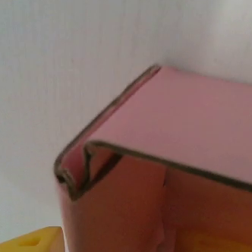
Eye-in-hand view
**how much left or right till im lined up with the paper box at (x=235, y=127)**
Right 19 mm

